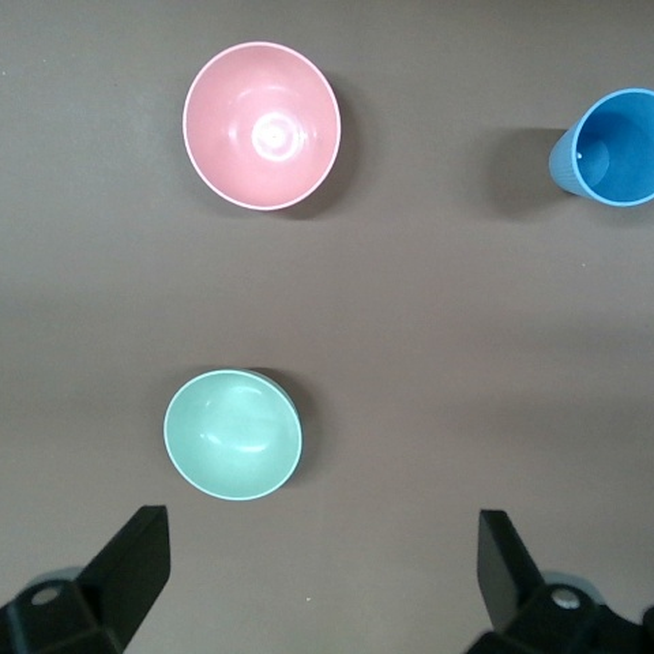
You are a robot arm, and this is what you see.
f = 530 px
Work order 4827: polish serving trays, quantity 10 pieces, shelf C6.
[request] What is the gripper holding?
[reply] Nothing
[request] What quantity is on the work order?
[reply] The quantity is 10 pieces.
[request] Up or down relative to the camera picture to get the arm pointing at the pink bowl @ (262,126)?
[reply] Move the hand up.
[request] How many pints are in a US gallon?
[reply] 8 pints
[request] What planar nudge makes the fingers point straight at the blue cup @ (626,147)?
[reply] The offset is 240 millimetres right and 181 millimetres up.
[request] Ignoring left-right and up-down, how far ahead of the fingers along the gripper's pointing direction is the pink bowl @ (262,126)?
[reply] Estimated 348 millimetres.
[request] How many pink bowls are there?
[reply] There is one pink bowl.
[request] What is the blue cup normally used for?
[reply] Holding drinks
